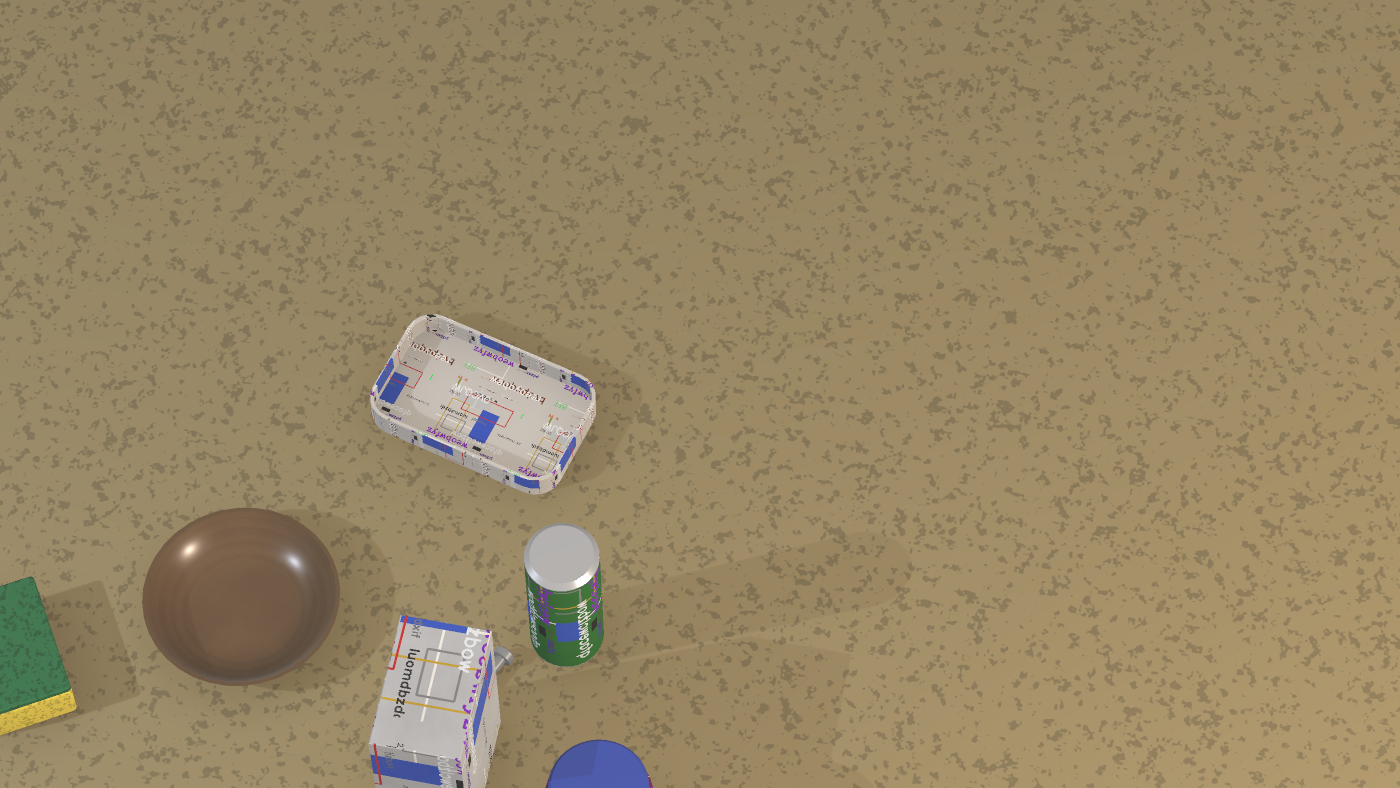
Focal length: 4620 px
lens-to-can near (564, 594) distance - 3.22 m.
distance between the tray near (483, 404) and the can near (564, 594) - 0.26 m.
the tray near (483, 404) range from camera - 3.42 m.
the box near (436, 708) camera range - 3.14 m.
the spot at (670, 594) camera depth - 3.35 m.
the bowl near (241, 596) depth from viewpoint - 3.35 m.
estimated depth of the spot at (449, 383) - 3.43 m.
distance from camera to the spot at (523, 77) - 3.56 m.
